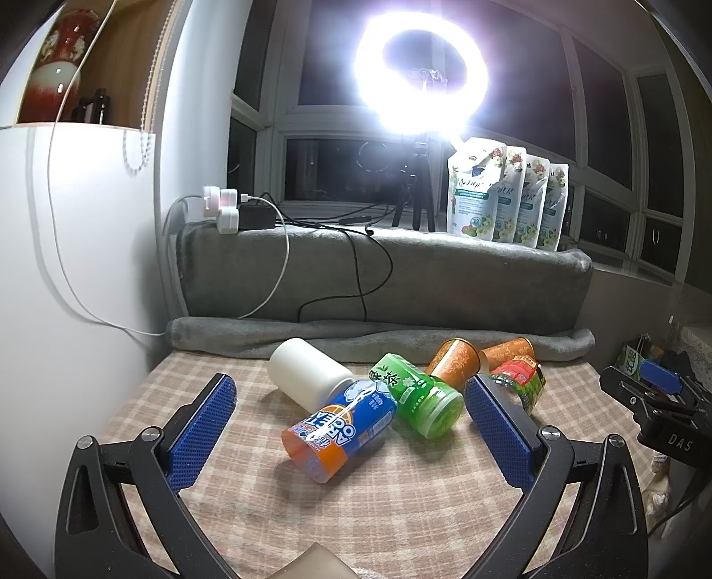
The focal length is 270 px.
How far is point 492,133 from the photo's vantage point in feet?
3.165

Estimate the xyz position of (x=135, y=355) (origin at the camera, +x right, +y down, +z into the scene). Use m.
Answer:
(-0.371, 0.101, 0.357)

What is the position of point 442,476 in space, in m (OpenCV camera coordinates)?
(0.096, 0.190, 0.232)

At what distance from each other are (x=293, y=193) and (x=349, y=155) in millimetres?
296

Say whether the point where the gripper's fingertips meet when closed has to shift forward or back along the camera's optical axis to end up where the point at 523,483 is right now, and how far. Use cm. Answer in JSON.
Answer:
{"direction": "back", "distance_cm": 7.7}

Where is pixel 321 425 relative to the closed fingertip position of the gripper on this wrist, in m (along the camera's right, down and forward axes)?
(-0.028, 0.083, 0.101)

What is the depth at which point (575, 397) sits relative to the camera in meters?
0.321

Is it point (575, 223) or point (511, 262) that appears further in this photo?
point (575, 223)

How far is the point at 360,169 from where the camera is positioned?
1.095m

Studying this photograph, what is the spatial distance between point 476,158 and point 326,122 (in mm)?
752

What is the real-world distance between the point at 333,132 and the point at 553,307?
100.6cm

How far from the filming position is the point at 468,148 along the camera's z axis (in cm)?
47.5

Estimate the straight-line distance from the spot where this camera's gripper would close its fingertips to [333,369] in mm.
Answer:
182

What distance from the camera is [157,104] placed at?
0.307 meters

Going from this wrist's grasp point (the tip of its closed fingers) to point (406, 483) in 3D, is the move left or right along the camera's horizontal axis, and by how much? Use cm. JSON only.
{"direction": "right", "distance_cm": 5.6}

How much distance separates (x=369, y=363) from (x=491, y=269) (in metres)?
0.258

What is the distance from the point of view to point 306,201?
1.145 metres

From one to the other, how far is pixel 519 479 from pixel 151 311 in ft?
1.795

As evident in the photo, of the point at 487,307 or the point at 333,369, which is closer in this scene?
the point at 333,369

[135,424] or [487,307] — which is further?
[487,307]

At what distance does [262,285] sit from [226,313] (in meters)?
0.093

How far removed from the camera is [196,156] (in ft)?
1.573

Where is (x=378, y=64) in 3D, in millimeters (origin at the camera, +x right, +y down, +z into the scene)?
(49, -429, 372)

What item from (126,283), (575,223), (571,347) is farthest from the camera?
(575,223)

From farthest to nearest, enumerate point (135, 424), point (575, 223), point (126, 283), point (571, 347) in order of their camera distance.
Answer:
point (575, 223), point (571, 347), point (126, 283), point (135, 424)

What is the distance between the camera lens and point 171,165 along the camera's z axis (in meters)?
0.397

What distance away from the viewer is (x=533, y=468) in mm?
54
